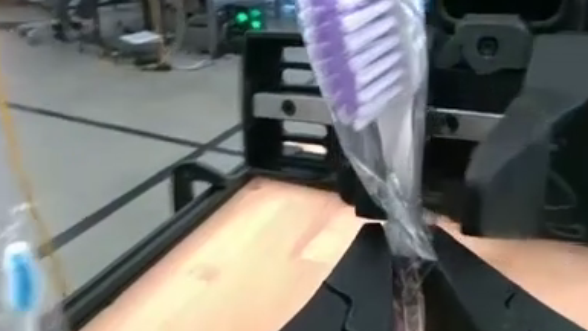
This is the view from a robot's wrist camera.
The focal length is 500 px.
The distance from the camera to the spot at pixel (446, 157) is 16.7 cm.
In camera coordinates, the spot at pixel (104, 26) has a depth of 455.7 cm.
In terms of distance to the camera, between the spot at pixel (162, 34) and the spot at pixel (118, 139) the larger belongs to the spot at pixel (162, 34).
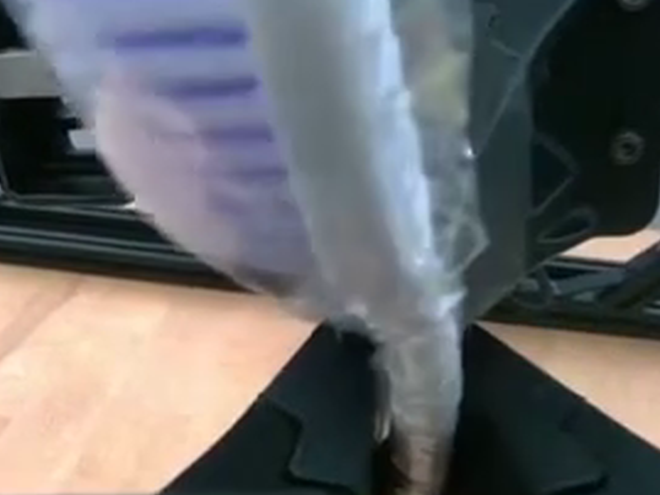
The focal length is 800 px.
The distance from the camera to the spot at pixel (418, 118) is 6.8 cm.
In camera coordinates, the spot at pixel (33, 400) has a depth of 43.8 cm.
In terms of distance to the camera, between the spot at pixel (518, 454) and the spot at pixel (651, 408) the larger belongs to the spot at pixel (651, 408).
